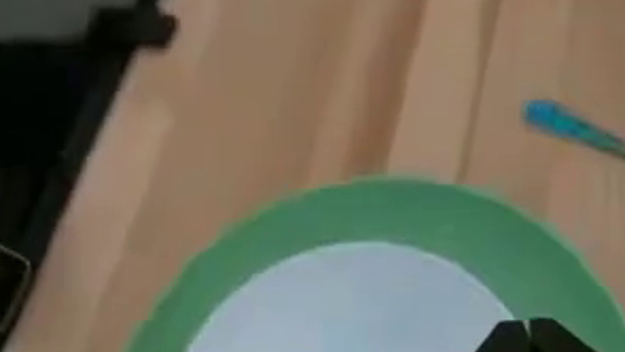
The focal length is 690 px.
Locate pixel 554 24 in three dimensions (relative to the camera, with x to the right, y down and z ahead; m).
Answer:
(0.150, -0.096, 0.416)

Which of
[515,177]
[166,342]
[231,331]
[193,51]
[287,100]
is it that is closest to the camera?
[231,331]

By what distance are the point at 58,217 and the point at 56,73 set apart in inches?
4.51

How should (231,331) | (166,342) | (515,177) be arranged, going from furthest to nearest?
(515,177), (166,342), (231,331)

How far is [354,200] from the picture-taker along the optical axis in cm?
35.4

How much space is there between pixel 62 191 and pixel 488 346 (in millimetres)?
396

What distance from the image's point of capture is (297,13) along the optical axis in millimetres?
470

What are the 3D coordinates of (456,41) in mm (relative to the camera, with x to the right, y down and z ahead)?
(91, -84, 429)

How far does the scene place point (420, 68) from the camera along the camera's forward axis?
426 mm

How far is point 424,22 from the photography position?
44.2 cm

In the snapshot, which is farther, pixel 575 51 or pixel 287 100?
pixel 287 100

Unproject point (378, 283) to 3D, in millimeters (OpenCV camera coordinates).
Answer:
(29, 46, 294)

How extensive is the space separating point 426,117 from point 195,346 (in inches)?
7.53

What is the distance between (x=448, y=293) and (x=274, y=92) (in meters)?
0.206

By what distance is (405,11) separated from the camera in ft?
1.475

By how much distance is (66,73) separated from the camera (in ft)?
1.644

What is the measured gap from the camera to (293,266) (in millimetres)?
308

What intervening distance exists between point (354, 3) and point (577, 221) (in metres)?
0.209

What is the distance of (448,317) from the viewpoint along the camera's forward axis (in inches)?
10.96

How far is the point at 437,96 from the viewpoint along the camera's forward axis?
0.412 metres

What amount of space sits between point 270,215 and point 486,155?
126 mm

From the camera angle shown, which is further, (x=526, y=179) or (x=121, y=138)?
(x=121, y=138)
